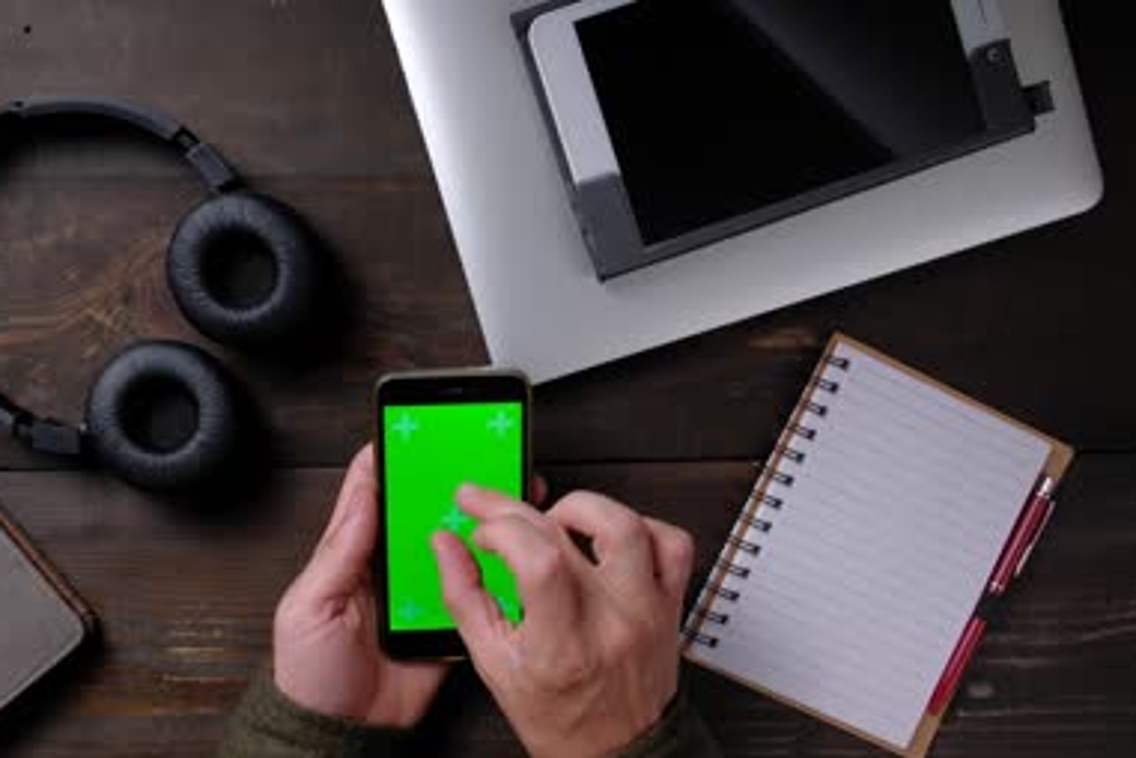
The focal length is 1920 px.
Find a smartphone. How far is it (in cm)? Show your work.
Location: (424, 487)
Endpoints: (412, 658), (463, 371)
Size in pixels = sqrt((463 - 412)^2 + (658 - 371)^2) = 291 px
Physical size ≈ 14.1 cm
Distance = focal length * physical size / size in pixels = 1920 * 14.1 / 291 = 93.0 cm
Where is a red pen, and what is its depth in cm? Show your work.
Location: (997, 589)
Endpoints: (931, 714), (1051, 478)
Size in pixels = sqrt((1051 - 931)^2 + (714 - 478)^2) = 265 px
Physical size ≈ 13.4 cm
Distance = focal length * physical size / size in pixels = 1920 * 13.4 / 265 = 97.1 cm
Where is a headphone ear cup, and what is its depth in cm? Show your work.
Location: (141, 407)
Endpoints: (87, 398), (240, 431)
Size in pixels = sqrt((240 - 87)^2 + (431 - 398)^2) = 157 px
Physical size ≈ 7.5 cm
Distance = focal length * physical size / size in pixels = 1920 * 7.5 / 157 = 91.7 cm
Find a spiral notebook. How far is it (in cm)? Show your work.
Location: (872, 547)
Endpoints: (788, 702), (955, 392)
Size in pixels = sqrt((955 - 788)^2 + (702 - 392)^2) = 352 px
Physical size ≈ 17.8 cm
Distance = focal length * physical size / size in pixels = 1920 * 17.8 / 352 = 97.1 cm
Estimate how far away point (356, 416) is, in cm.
97.4
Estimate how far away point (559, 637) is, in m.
0.855
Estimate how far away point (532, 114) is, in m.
0.944
